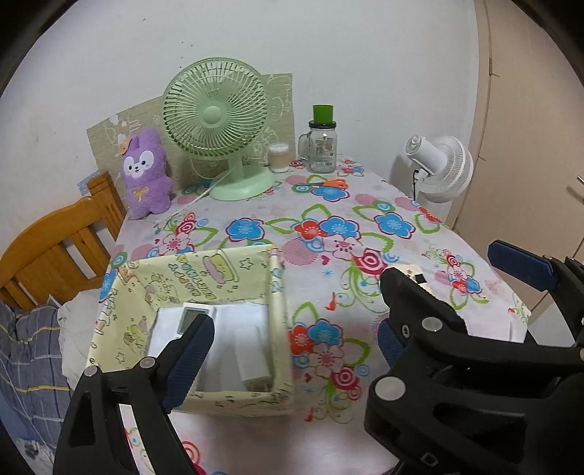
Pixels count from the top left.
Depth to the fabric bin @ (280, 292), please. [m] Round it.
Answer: 0.19 m.
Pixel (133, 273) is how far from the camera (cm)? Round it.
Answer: 22 cm.
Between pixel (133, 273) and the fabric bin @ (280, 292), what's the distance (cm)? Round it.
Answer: 19 cm.
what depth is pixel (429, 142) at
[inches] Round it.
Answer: 25 in.
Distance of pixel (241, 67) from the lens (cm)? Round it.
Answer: 28 cm.
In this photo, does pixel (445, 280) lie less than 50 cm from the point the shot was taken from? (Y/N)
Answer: Y.
